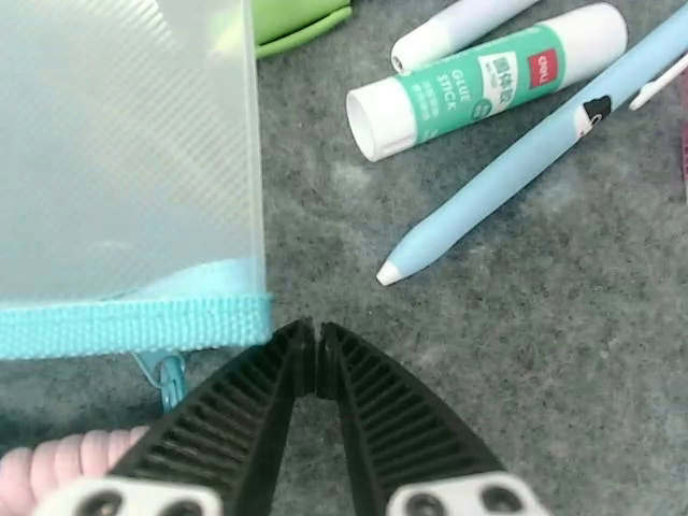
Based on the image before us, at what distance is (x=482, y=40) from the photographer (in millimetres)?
161

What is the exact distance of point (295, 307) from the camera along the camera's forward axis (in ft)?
0.46

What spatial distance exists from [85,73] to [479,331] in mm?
138

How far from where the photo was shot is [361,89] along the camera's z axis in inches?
5.57

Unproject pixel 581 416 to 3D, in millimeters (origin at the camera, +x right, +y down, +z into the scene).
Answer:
(70, 49, 150)

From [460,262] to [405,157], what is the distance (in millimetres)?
36

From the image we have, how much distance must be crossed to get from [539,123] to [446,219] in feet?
0.16

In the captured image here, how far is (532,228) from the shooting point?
152 mm

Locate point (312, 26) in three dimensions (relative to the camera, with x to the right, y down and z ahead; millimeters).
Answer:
(-12, -69, 145)

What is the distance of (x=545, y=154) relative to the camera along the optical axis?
0.15 m

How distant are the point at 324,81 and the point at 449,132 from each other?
0.135ft

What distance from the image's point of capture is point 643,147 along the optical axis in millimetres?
158

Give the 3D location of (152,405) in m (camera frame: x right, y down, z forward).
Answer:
(-0.055, 0.041, 0.134)

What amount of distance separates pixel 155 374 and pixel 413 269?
0.252 ft

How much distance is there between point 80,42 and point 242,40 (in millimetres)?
46

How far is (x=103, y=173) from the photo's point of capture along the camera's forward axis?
0.13 meters

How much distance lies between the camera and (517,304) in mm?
150

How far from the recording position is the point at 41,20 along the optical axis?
134 mm
